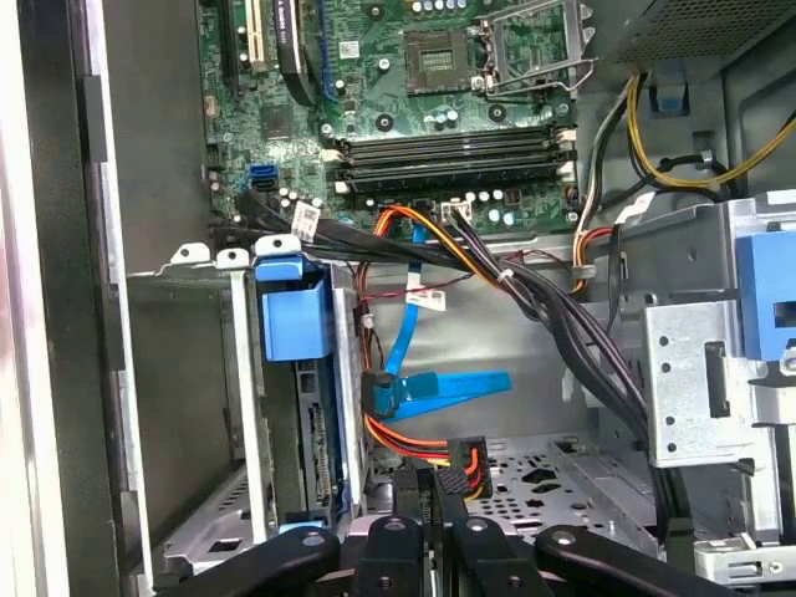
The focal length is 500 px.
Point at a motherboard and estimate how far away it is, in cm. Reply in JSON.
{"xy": [355, 108], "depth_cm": 32.7}
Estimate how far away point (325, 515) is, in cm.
19.2
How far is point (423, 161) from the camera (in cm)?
32.0
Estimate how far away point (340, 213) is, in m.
0.33
